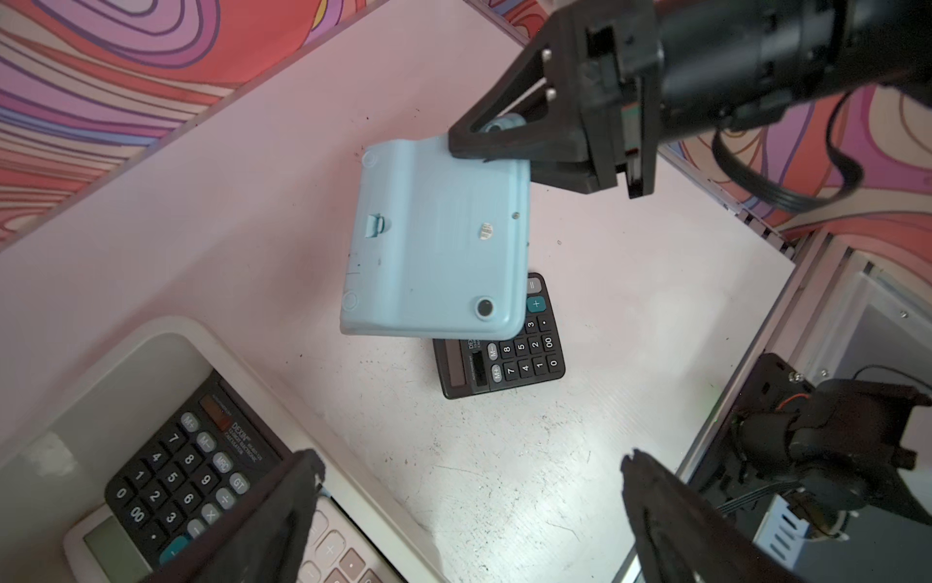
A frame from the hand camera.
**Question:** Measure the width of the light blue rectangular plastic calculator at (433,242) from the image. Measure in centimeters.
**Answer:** Close to 10.3 centimeters.

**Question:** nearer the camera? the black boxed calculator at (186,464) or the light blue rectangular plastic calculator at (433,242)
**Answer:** The light blue rectangular plastic calculator is nearer the lens.

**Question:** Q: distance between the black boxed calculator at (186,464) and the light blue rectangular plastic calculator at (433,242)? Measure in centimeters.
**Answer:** ~27.4 centimeters

